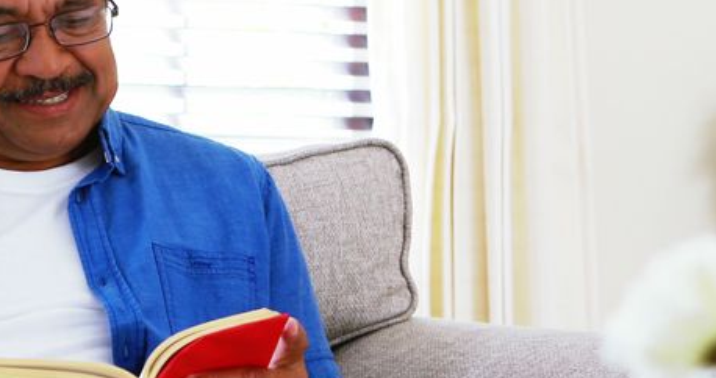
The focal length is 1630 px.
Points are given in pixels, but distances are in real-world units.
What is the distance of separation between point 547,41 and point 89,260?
4.84 feet

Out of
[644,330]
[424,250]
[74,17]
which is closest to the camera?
[644,330]

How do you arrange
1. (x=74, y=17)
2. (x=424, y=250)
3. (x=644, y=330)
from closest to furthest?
(x=644, y=330) → (x=74, y=17) → (x=424, y=250)

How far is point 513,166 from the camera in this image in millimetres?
3059

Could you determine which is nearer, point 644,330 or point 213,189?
point 644,330

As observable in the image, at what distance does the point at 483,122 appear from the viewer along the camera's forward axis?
3.05 meters

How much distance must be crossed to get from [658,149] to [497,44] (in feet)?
1.61

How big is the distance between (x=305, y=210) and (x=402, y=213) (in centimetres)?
14

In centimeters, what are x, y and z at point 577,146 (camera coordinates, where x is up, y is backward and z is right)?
(8, -309, 42)

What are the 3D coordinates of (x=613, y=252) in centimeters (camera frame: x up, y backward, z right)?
(-13, -330, 52)

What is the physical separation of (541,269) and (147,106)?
31.6 inches

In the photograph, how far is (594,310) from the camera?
3.09 metres

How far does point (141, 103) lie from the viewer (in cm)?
310

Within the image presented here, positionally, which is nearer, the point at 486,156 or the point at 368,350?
the point at 368,350

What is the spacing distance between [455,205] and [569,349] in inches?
54.9

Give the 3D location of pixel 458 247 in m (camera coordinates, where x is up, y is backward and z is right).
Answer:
(-0.11, -3.01, 0.19)

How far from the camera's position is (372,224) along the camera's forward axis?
6.79ft

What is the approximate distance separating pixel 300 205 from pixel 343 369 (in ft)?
0.76

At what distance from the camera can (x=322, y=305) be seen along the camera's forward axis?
6.51 ft

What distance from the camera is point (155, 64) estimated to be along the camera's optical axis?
311 centimetres

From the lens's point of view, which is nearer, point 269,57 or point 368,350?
point 368,350

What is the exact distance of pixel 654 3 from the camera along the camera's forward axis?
3.33 meters

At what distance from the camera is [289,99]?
10.5 ft
